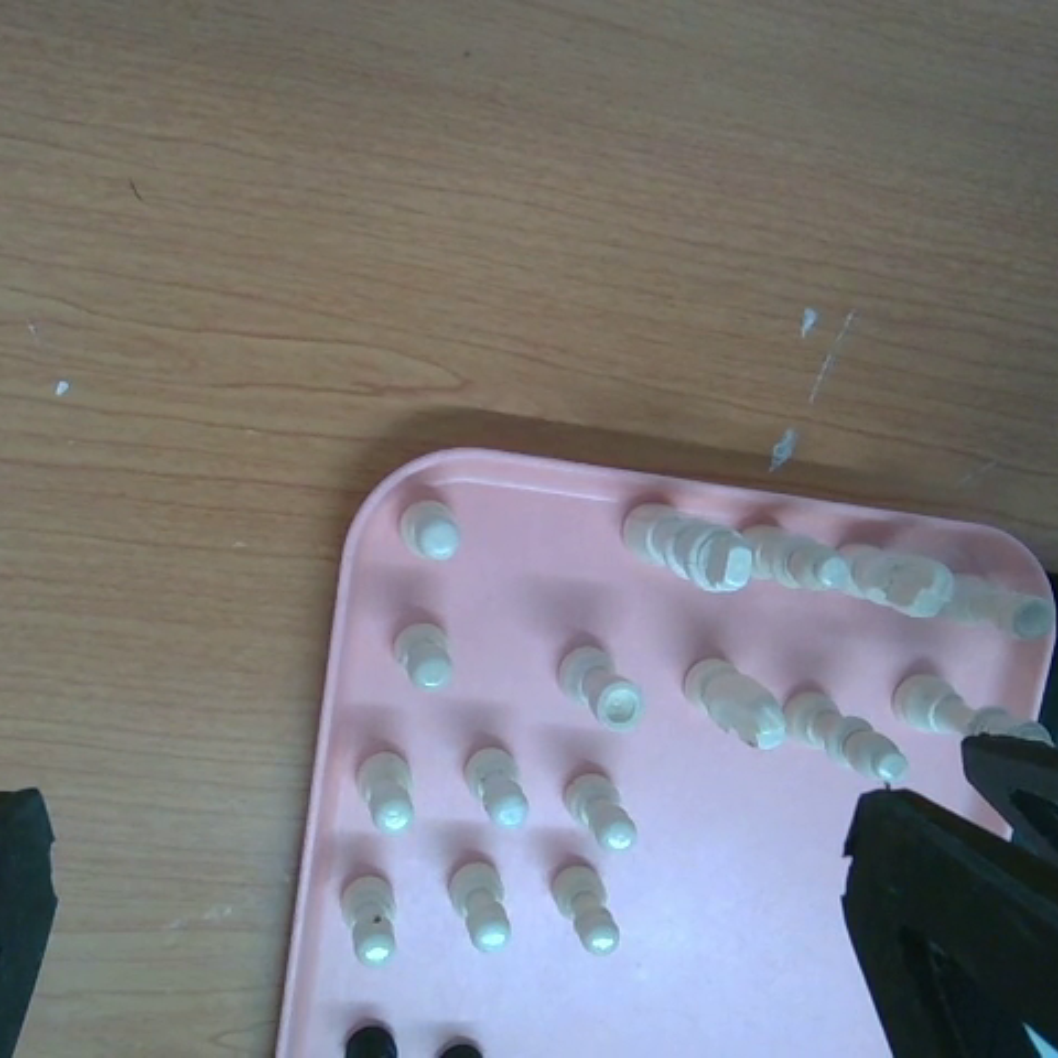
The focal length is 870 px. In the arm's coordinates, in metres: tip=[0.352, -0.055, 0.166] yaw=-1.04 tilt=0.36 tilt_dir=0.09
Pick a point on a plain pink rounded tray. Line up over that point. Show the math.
Plain pink rounded tray: at (732, 959)
Going straight down, the gripper lands at: (364, 599)
Error right in the image: about 0.116 m
Error up in the image: about -0.122 m
Image right, in the arm's axes = (cos(yaw), sin(yaw)) = (cos(-1.04), sin(-1.04)) = (0.506, -0.862)
Image up, in the arm's axes = (-sin(yaw), cos(yaw)) = (0.862, 0.506)
Move = error right * image right + error up * image up = 0.116 * (0.506, -0.862) + (-0.122) * (0.862, 0.506) = (-0.046, -0.162) m
New position = tip + move = (0.352, -0.055) + (-0.046, -0.162) = (0.306, -0.217) m
Distance to move = sqrt((-0.046)^2 + (-0.162)^2) = 0.168 m
Already lined up (within 0.02 m)? 0.168 >= 0.02, so no
